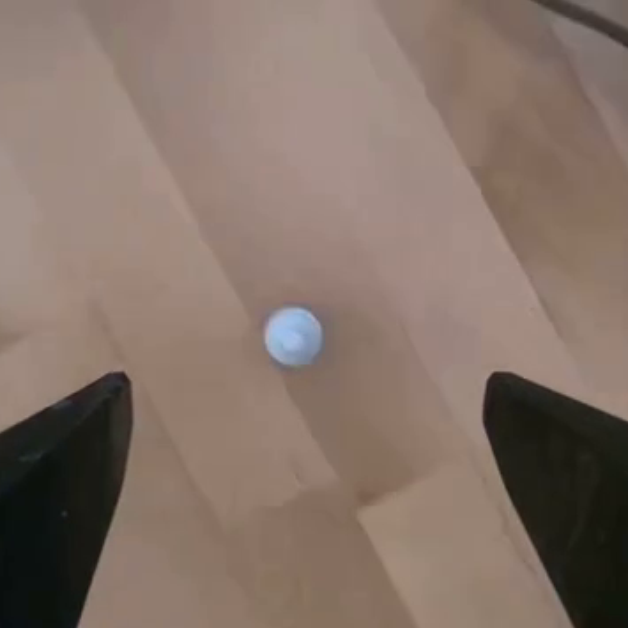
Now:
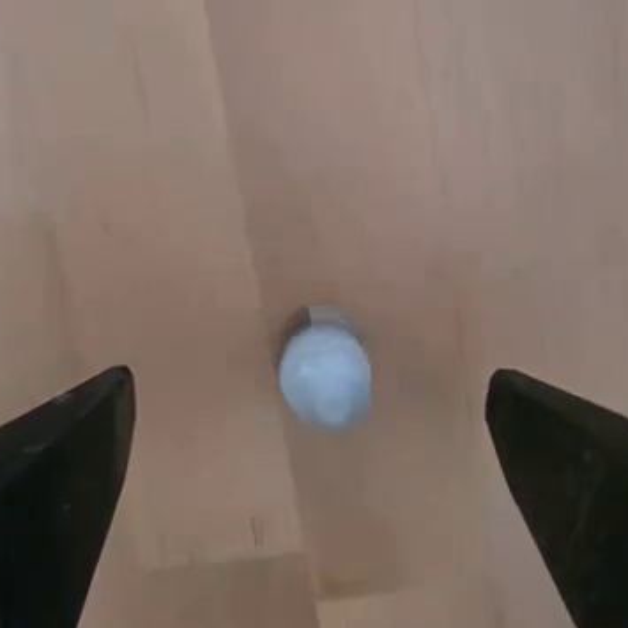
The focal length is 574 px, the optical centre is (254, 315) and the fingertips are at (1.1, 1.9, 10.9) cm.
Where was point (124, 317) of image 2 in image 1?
[160, 351]
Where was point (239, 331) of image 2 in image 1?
[236, 335]
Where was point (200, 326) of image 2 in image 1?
[210, 340]
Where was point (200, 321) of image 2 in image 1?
[209, 336]
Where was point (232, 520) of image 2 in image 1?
[275, 467]
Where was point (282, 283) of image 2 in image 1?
[256, 298]
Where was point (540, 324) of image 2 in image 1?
[430, 269]
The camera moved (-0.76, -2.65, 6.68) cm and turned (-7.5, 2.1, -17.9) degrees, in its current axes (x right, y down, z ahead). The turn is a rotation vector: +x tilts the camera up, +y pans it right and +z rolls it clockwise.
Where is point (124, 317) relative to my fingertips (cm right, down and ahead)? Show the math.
In image 1: (160, 351)
Lens distortion: small
With the camera's turn undone = (160, 351) rotated by (7.5, -2.1, 17.9) degrees = (143, 243)
Parallax in y = 243 - 317 = -74 px
Pixels from centre = 243 - 315 = -72 px
Depth = (focal length * move down - pixels from centre * move ahead) / parallax = (574 * (-2.65) - (-72) * 6.68) / (-74) = (-1521.1 - (-480.96)) / (-74) = -1040.14 / (-74) = 14.1 cm
Right of the camera = (x - centre x) * depth / focal length = (124 - 254) * 14.1 / 574 = -3.2 cm
Down from the camera = (y - centre y) * depth / focal length = (317 - 315) * 14.1 / 574 = 0.0 cm
Offset = (right, down, depth) - fingertips = (-3.2, 0.0, 14.1) - (1.1, 1.9, 10.9) = (-4.3, -1.9, 3.2) cm
Between the fingers? no
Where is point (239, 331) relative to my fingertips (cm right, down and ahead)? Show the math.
In image 1: (236, 335)
Lens distortion: small
With the camera's turn undone = (236, 335) rotated by (7.5, -2.1, 17.9) degrees = (221, 251)
Parallax in y = 251 - 331 = -80 px
Pixels from centre = 251 - 315 = -64 px
Depth = (focal length * move down - pixels from centre * move ahead) / parallax = (574 * (-2.65) - (-64) * 6.68) / (-80) = (-1521.1 - (-427.52)) / (-80) = -1093.58 / (-80) = 13.7 cm
Right of the camera = (x - centre x) * depth / focal length = (239 - 254) * 13.7 / 574 = -0.4 cm
Down from the camera = (y - centre y) * depth / focal length = (331 - 315) * 13.7 / 574 = 0.4 cm
Offset = (right, down, depth) - fingertips = (-0.4, 0.4, 13.7) - (1.1, 1.9, 10.9) = (-1.5, -1.5, 2.8) cm
Between the fingers? no
